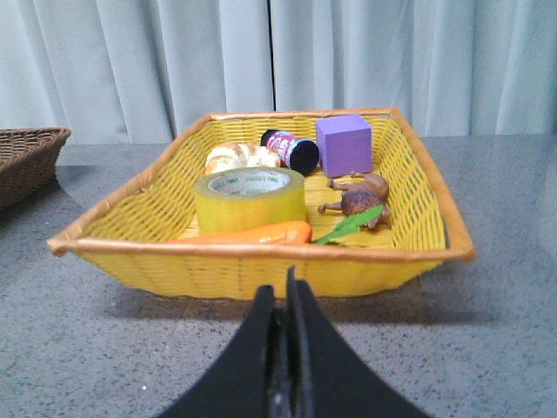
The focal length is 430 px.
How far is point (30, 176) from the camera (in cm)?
55.8
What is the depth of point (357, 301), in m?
0.330
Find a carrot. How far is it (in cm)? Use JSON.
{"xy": [291, 231], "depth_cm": 34.0}
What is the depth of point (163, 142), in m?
0.809
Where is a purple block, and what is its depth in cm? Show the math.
Position in the image: (343, 141)
Edges: (318, 149), (372, 142)
Size in the image = √((372 − 318)² + (149 − 142)²) = 54 px
True size ≈ 6.7 cm
Depth = focal length × true size ÷ size in the image = 430 × 6.7 ÷ 54 = 53.4 cm
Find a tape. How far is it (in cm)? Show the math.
Position in the image: (238, 199)
Edges: (196, 203), (303, 192)
Size in the image = √((303 − 196)² + (203 − 192)²) = 108 px
True size ≈ 10.0 cm
Depth = focal length × true size ÷ size in the image = 430 × 10.0 ÷ 108 = 39.8 cm
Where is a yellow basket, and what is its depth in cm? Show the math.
Position in the image: (107, 226)
Edges: (86, 211), (452, 199)
Size in the image = √((452 − 86)² + (211 − 199)²) = 366 px
True size ≈ 28.9 cm
Depth = focal length × true size ÷ size in the image = 430 × 28.9 ÷ 366 = 34.0 cm
